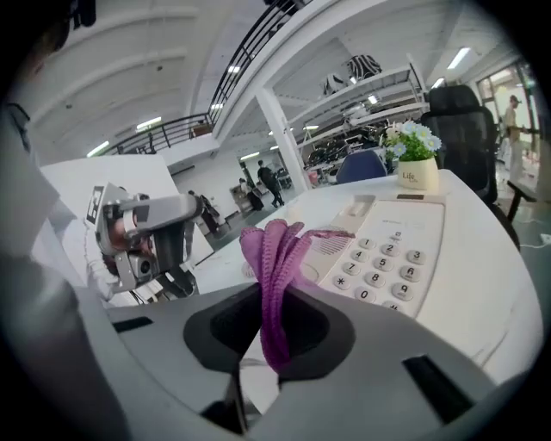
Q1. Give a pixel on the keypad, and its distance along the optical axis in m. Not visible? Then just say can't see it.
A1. (x=387, y=263), 0.101 m

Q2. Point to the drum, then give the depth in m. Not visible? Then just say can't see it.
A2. can't see it

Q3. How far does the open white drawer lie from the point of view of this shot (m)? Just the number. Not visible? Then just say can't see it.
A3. can't see it

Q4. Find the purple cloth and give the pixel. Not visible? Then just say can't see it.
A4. (x=273, y=258)

